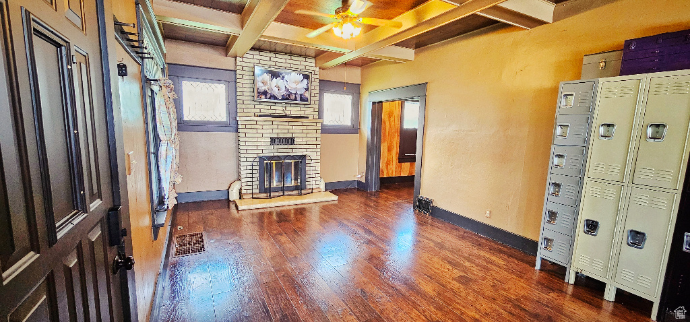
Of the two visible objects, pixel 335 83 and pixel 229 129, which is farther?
pixel 335 83

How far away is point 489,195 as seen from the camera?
3.58 m

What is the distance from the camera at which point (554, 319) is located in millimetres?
2094

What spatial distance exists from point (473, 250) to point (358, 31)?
2.66 metres

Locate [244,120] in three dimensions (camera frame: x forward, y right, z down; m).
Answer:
(4.86, -1.70, -0.69)

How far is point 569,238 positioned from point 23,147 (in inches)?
135

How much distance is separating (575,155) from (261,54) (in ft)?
15.0

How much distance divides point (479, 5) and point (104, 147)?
2810mm

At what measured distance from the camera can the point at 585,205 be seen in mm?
2451

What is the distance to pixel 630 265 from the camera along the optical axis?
2.20 metres

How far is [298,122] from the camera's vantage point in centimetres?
523

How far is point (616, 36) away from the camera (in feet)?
8.31

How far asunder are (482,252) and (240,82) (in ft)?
14.3

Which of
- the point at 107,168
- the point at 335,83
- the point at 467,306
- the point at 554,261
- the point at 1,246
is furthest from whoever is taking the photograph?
the point at 335,83

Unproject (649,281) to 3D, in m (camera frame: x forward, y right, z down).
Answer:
(2.10, 2.23, 0.88)

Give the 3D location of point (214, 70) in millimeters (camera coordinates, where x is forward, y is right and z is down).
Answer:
(4734, -2147, -1493)

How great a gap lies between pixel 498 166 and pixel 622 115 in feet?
4.39

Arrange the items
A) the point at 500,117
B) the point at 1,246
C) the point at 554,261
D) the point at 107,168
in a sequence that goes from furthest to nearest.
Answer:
the point at 500,117 → the point at 554,261 → the point at 107,168 → the point at 1,246

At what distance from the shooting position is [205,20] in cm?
317

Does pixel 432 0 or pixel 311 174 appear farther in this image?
pixel 311 174

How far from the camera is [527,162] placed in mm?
3168

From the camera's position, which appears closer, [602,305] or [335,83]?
[602,305]

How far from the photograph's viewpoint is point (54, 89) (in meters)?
0.75
